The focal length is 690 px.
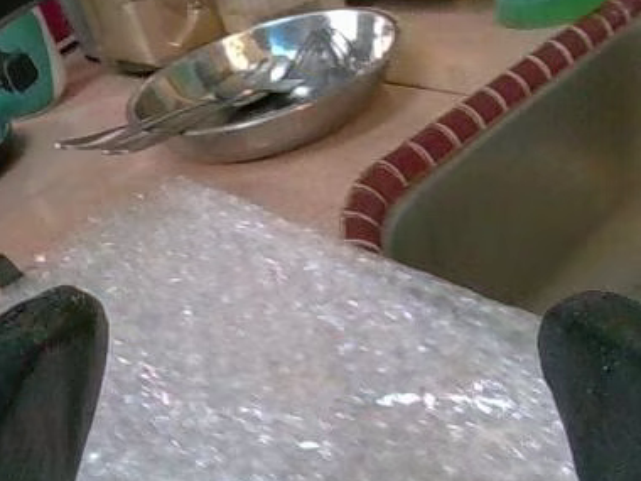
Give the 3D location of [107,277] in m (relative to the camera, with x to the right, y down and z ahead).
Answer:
(-0.086, 0.015, 0.267)

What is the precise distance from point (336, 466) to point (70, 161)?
0.338m

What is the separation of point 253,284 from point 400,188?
0.347 feet

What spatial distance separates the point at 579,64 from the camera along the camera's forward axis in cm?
38.1

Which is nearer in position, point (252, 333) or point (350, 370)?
point (350, 370)

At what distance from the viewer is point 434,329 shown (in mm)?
189

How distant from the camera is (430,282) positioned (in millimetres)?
207

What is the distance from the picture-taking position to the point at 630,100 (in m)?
0.415

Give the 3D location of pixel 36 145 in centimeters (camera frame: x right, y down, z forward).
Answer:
(-20.5, -6.8, 47.6)

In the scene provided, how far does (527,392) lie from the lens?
162mm

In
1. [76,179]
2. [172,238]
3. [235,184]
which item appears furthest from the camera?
[76,179]

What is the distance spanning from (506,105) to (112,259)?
0.686 feet

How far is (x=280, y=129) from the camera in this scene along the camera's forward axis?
341 mm

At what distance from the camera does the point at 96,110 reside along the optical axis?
0.501 m

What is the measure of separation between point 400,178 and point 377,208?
2.5 centimetres

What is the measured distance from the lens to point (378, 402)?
0.173 m

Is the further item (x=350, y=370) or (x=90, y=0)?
(x=90, y=0)

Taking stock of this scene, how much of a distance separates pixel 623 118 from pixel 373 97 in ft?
0.506

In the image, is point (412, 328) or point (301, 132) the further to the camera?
point (301, 132)

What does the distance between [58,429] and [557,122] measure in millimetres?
351

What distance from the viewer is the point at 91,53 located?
1.913 ft

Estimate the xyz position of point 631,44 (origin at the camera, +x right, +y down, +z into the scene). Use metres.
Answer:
(0.175, -0.110, 0.403)

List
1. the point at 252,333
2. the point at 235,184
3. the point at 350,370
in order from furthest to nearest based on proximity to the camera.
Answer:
the point at 235,184
the point at 252,333
the point at 350,370
